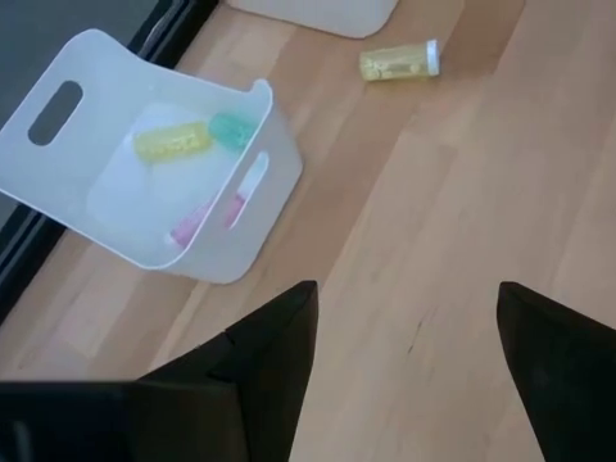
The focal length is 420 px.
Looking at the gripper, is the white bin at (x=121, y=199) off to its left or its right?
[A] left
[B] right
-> A
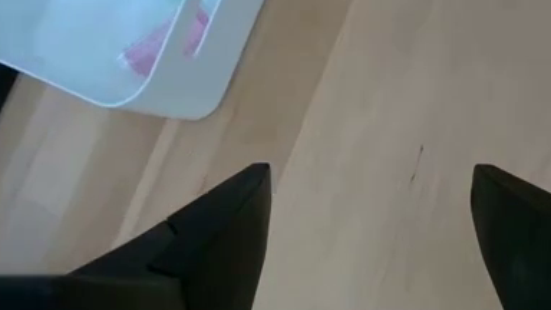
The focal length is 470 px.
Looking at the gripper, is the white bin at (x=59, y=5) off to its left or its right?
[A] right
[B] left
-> B
